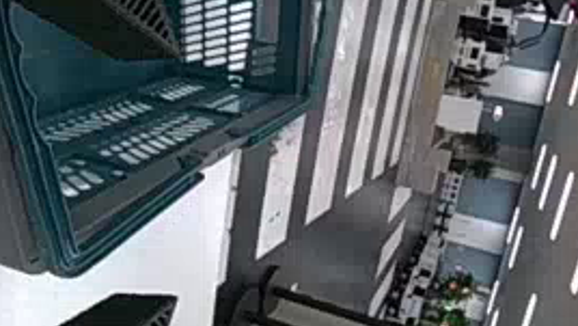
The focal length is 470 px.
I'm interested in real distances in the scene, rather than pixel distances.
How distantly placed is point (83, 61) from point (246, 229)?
2.17 meters

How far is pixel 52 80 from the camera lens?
1.242 feet

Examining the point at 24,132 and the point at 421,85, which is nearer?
the point at 24,132

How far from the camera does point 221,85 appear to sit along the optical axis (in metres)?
0.48

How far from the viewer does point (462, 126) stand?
839.9 centimetres

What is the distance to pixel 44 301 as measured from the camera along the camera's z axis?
42.5 centimetres

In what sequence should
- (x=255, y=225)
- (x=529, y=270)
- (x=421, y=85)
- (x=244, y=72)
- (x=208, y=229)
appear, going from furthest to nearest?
1. (x=529, y=270)
2. (x=421, y=85)
3. (x=255, y=225)
4. (x=208, y=229)
5. (x=244, y=72)

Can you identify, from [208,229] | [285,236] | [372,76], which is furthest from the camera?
[372,76]

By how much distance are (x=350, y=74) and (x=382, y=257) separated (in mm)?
4453

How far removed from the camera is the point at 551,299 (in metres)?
6.66

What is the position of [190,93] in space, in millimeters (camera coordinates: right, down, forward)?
(-89, -64, 449)

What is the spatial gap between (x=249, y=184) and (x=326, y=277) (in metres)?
2.16

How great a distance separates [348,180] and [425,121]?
132.08 inches

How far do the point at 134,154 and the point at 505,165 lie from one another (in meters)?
13.92

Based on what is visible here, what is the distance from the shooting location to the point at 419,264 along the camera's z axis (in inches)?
413.79

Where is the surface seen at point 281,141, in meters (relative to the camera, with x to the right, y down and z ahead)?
(-0.033, -0.120, 2.659)

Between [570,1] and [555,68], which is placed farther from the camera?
[555,68]

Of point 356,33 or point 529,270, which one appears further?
point 529,270

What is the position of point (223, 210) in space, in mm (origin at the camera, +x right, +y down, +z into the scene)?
(-90, 67, 671)

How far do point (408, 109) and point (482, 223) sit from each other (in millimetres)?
8538

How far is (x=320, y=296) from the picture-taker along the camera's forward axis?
427.1 centimetres

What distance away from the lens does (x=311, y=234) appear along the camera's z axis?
139.84 inches

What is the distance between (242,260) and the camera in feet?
8.39
